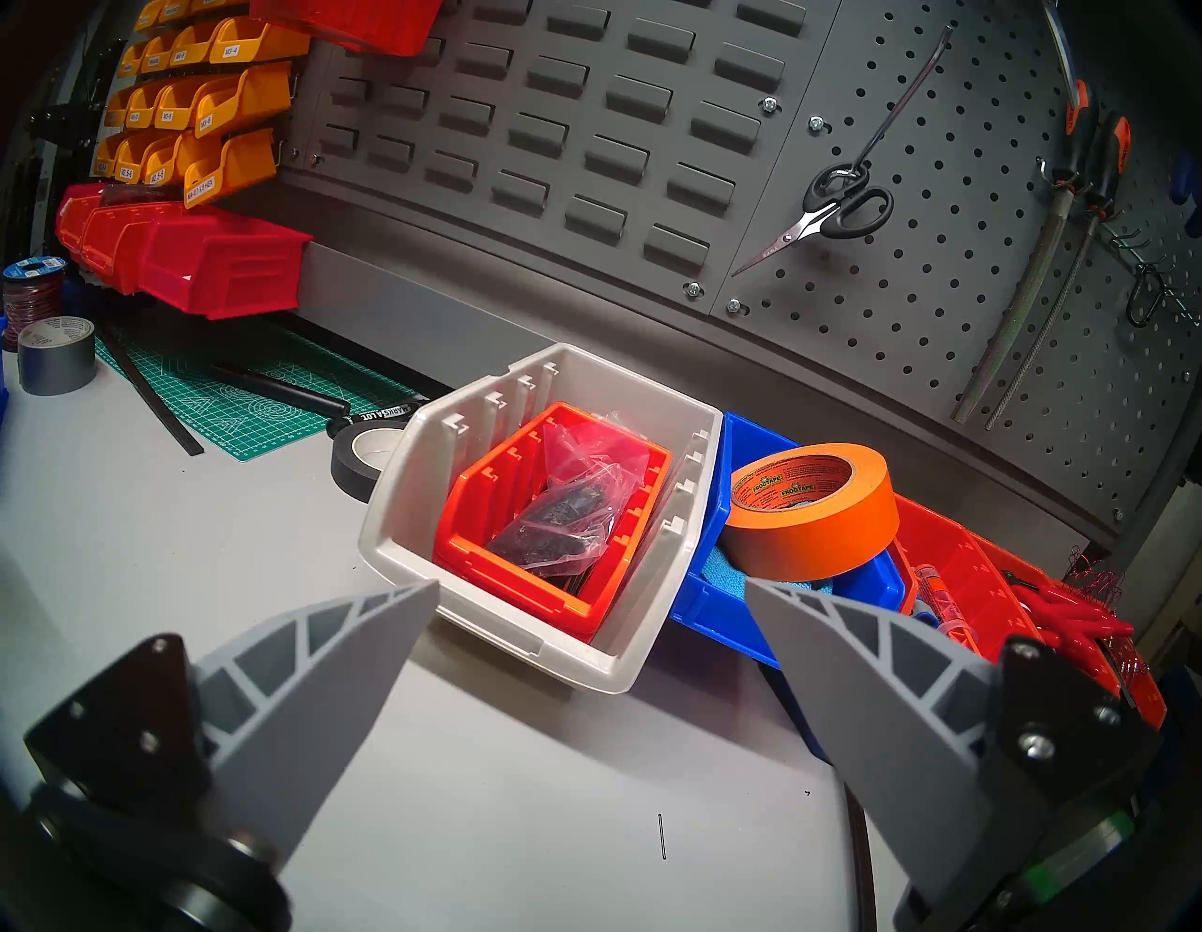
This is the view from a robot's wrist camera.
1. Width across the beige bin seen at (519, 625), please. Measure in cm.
14.9 centimetres.
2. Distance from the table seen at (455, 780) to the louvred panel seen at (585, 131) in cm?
45.9 centimetres.
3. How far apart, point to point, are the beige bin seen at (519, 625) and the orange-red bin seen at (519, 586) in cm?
4.0 centimetres.
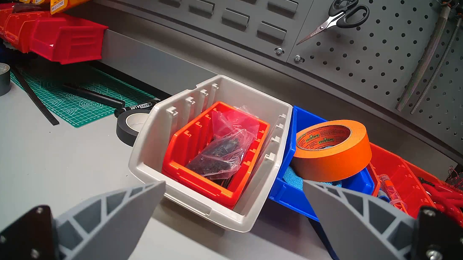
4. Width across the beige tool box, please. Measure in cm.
14.9 centimetres.
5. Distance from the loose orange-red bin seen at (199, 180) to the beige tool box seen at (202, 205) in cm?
3.7 centimetres.
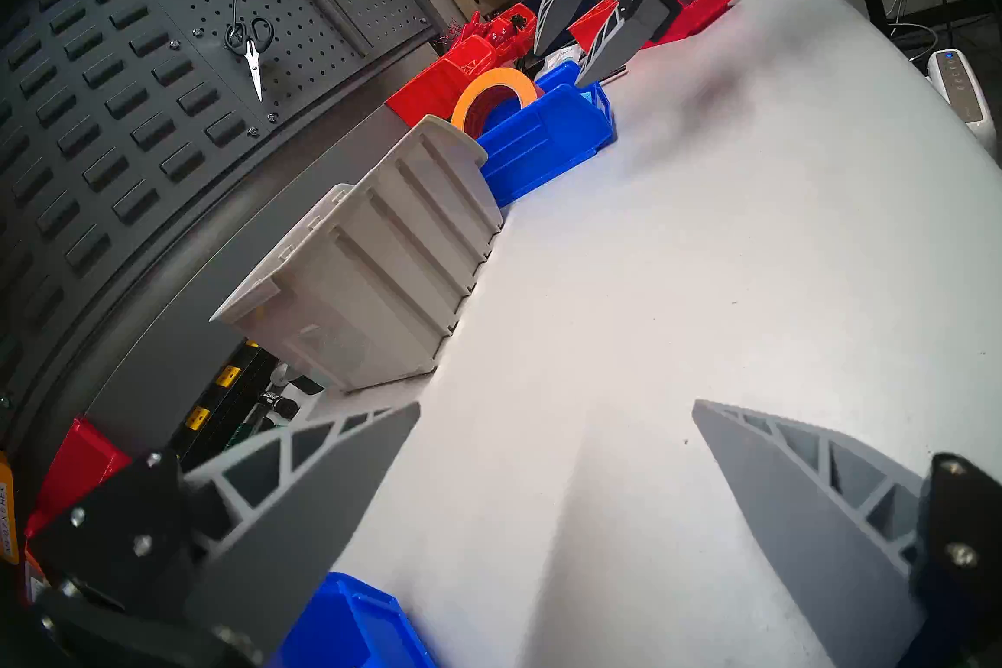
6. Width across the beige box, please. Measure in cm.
23.4 centimetres.
